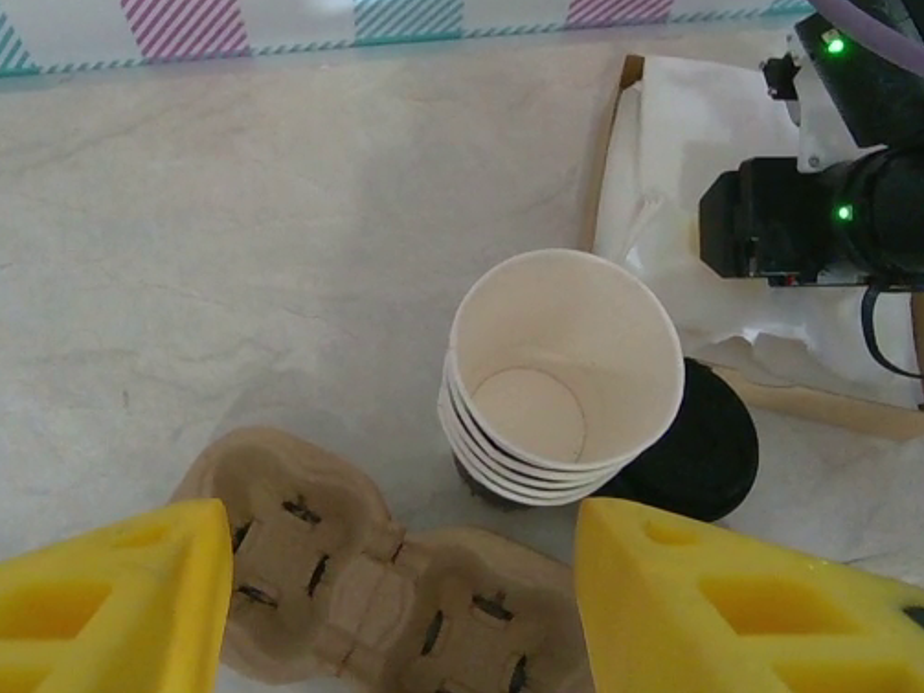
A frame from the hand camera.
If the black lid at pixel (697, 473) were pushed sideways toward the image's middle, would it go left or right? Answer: Left.
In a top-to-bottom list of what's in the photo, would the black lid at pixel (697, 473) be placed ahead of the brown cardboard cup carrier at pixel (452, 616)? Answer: Yes.
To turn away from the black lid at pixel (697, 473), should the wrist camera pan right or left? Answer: Left.
